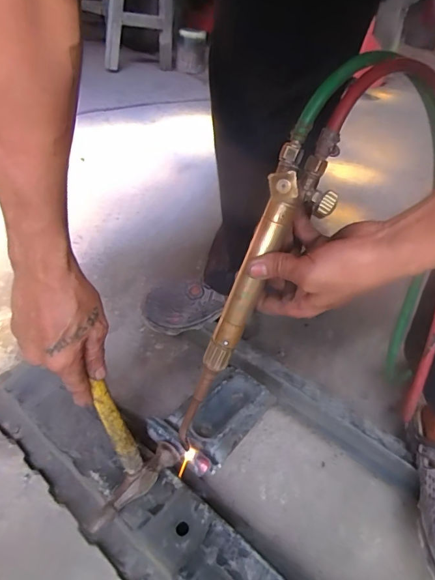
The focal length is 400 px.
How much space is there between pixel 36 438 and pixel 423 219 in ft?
1.795

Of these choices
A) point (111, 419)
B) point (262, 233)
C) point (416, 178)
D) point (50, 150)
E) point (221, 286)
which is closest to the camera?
point (50, 150)

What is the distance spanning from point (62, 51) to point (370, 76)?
246 mm

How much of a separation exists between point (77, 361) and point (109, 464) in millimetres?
172

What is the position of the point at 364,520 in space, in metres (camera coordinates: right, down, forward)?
(0.197, 0.308, 0.538)

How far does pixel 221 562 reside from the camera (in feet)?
1.325

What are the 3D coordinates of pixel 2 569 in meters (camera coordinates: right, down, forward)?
(-0.249, 0.323, 0.480)

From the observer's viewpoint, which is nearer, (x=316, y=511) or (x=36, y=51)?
(x=36, y=51)

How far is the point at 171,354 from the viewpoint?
2.340 feet

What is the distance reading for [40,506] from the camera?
0.527 meters

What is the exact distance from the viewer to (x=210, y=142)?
1.694 metres

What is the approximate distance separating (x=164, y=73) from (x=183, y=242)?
138.0 cm

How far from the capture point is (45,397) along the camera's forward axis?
563 mm

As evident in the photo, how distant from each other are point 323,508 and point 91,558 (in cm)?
30.4

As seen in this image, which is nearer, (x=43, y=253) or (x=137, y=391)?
(x=43, y=253)

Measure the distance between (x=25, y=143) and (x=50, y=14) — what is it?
3.55 inches

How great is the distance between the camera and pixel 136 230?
1.003 metres

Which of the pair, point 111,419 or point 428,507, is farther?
point 428,507

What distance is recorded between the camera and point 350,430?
566 mm

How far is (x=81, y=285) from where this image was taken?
1.176 feet

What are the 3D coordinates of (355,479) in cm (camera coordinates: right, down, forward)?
(20.0, 27.3, 57.9)

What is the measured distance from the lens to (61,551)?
49.7cm

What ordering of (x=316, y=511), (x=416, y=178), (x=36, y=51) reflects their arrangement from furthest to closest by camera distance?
(x=416, y=178), (x=316, y=511), (x=36, y=51)
